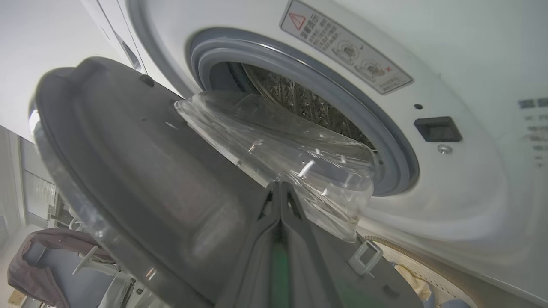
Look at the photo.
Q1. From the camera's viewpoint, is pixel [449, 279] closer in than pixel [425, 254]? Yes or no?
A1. Yes

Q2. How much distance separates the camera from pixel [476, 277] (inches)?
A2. Approx. 12.3 inches

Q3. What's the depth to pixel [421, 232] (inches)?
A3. Approx. 12.0 inches

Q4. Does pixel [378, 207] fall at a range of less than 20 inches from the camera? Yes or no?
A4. Yes

